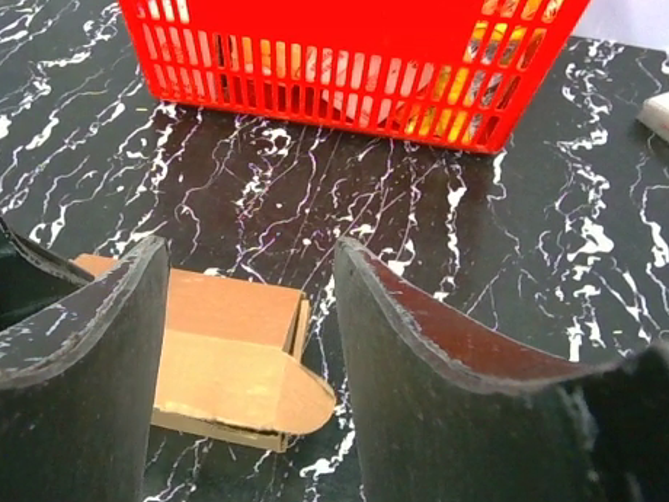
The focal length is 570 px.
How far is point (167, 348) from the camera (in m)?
0.324
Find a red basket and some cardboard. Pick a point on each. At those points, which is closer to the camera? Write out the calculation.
Red basket: at (277, 3), depth ≈ 49.6 cm
Cardboard: at (234, 384), depth ≈ 30.5 cm
Comparison: 30.5 < 49.6
Answer: cardboard
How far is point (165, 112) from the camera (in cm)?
63.2
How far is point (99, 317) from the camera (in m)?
0.092
